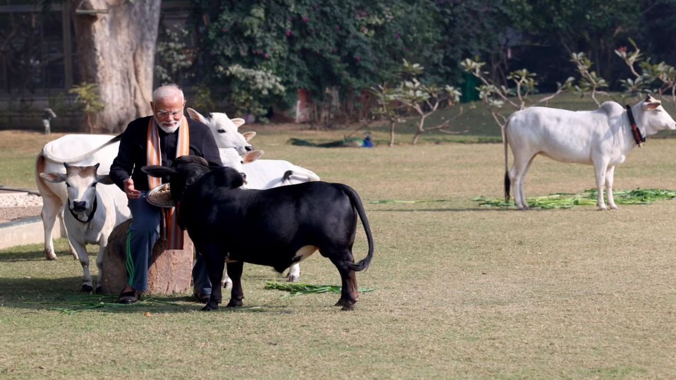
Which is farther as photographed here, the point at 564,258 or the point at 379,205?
the point at 379,205

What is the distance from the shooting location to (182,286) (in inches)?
610

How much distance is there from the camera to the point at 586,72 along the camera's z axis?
149 feet

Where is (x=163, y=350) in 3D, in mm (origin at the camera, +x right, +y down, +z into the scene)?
(-981, 906, 11672)

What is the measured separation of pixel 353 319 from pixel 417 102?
112ft

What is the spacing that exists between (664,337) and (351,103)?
148 ft

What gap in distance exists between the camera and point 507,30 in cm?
6437

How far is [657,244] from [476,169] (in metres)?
16.5

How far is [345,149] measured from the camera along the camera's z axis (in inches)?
1735

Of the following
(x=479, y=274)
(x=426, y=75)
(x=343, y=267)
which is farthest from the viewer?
(x=426, y=75)

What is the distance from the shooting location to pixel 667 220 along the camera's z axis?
23062 millimetres

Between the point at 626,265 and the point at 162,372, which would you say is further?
the point at 626,265

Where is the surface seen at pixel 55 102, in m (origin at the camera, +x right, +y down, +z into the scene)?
(-7.06, -2.20, 51.78)

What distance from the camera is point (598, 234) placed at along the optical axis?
21.2 meters

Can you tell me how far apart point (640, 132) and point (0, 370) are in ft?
52.4

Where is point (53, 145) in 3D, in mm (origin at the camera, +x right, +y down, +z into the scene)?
(-2633, -412, 19141)

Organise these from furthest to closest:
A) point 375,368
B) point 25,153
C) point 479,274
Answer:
point 25,153 > point 479,274 > point 375,368

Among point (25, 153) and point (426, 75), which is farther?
point (426, 75)

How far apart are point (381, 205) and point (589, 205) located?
2.84 meters

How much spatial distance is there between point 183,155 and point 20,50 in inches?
1715

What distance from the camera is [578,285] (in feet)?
51.0

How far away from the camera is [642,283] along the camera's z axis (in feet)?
51.3

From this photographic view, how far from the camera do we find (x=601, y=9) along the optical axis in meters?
62.1
